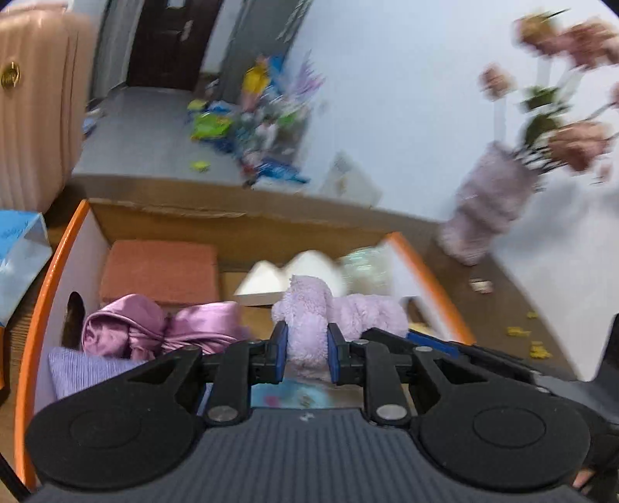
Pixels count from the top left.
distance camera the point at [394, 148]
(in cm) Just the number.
104.8

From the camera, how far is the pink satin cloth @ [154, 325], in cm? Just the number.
16.6

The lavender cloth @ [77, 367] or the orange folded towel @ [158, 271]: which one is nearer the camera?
lavender cloth

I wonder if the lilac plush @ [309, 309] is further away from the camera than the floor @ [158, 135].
no

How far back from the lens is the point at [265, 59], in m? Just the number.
1.996

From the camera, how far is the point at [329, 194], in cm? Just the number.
144.5

